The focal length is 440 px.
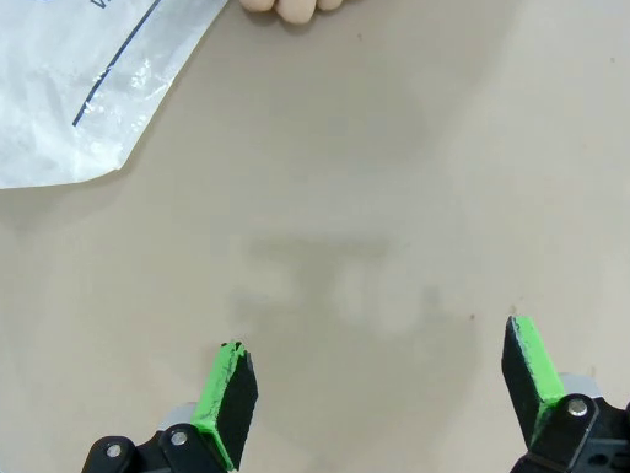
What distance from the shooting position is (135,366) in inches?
9.39

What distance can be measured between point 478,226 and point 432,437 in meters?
0.129

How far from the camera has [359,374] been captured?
0.241 metres

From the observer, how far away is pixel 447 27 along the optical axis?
0.870 ft

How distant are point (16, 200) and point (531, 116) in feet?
1.127

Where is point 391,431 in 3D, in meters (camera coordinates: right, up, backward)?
(0.043, -0.113, -0.238)

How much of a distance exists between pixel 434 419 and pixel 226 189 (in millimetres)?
180

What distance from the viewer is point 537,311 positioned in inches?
9.72

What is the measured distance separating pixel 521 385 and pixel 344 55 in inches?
8.73

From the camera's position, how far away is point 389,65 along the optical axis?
26.1cm

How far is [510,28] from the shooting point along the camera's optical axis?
0.267m

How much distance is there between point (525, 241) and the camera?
9.89 inches

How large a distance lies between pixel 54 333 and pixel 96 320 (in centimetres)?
3.3

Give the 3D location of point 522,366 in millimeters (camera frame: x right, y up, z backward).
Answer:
(53, -34, -102)

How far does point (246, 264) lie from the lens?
0.246 meters

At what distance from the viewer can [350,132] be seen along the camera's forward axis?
10.06 inches

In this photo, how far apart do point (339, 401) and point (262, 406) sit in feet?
0.144

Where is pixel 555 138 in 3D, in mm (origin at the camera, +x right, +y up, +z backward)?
(159, 64, -259)
